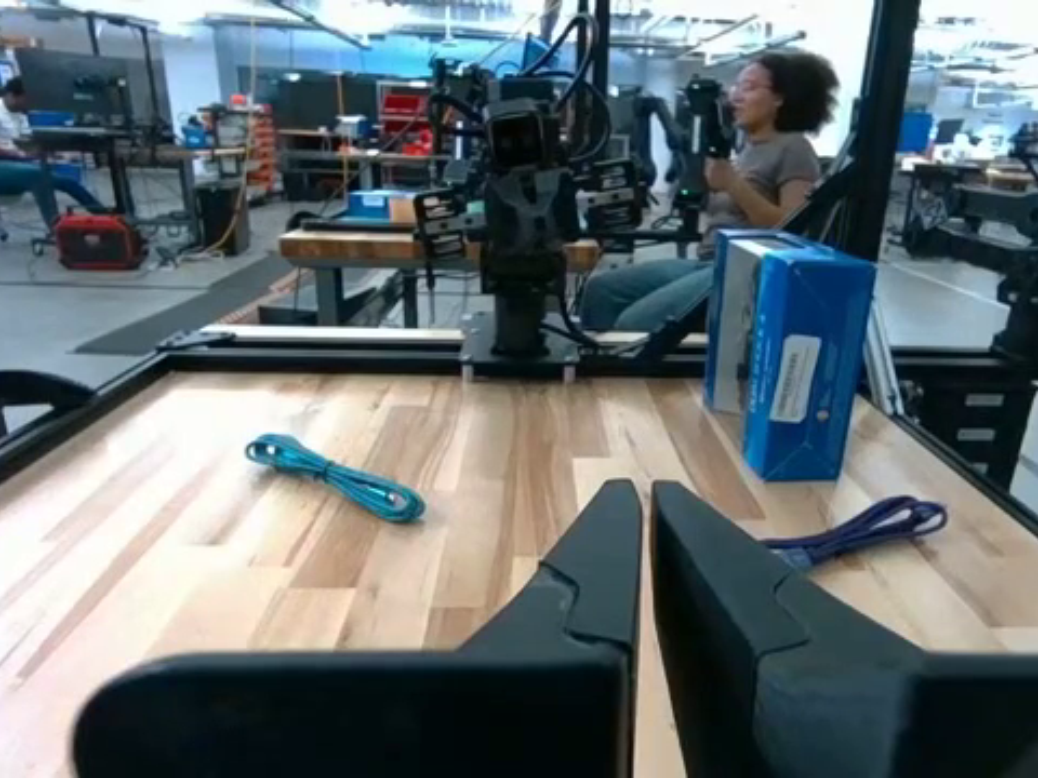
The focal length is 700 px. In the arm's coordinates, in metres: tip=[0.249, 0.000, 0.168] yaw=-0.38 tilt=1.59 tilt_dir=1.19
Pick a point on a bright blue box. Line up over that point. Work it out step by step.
Bright blue box: pixel (792, 288)
Spot straight below the gripper: below the image
Error right in the image ≈ 0.128 m
Error up in the image ≈ 0.397 m
Image right, in the arm's axes = (cos(yaw), sin(yaw)) = (cos(-0.38), sin(-0.38)) = (0.929, -0.371)
Image up, in the arm's axes = (-sin(yaw), cos(yaw)) = (0.371, 0.929)
Move = error right × image right + error up × image up = 0.128 × (0.929, -0.371) + 0.397 × (0.371, 0.929) = (0.266, 0.321) m
Target = tip + move = (0.249, 0.000) + (0.266, 0.321) = (0.515, 0.321) m
Distance to move = √(0.266² + 0.321²) = 0.417 m
Lined up before moving (within 0.02 m)? 0.417 ≥ 0.02, so no
